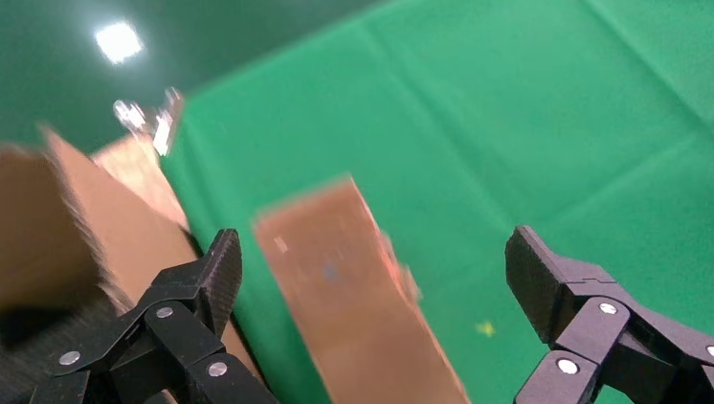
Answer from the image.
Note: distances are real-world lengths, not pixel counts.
Q: How long would a straight line from the spot at (139,153) to the spot at (0,371) be? Answer in a sentence.
A: A straight line from the spot at (139,153) to the spot at (0,371) would be 8.9 inches long.
Q: How long would a straight line from the spot at (596,254) to the spot at (249,224) be? Answer in a sentence.
A: A straight line from the spot at (596,254) to the spot at (249,224) would be 14.4 inches long.
Q: How long would a straight line from the spot at (251,65) to the spot at (426,119) be? Answer in a sentence.
A: A straight line from the spot at (251,65) to the spot at (426,119) would be 8.0 inches long.
Q: How far does the spot at (165,232) lie from the point of view of this shot? Answer in a sentence.
A: Looking through the camera, the spot at (165,232) is about 13.3 inches away.
Q: Range to the spot at (251,65)? Answer in a sentence.
A: In camera coordinates, the spot at (251,65) has a depth of 18.2 inches.
Q: Is the spot at (249,224) out past 10 inches from the camera? Reply YES or NO.
A: YES
